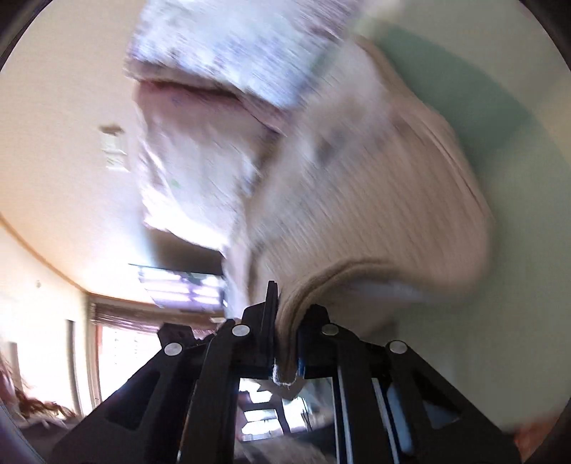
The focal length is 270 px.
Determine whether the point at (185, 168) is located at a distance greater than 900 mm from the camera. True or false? False
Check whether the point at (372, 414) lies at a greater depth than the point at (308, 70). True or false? False
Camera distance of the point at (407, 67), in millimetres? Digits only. 172
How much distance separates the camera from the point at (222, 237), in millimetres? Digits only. 678
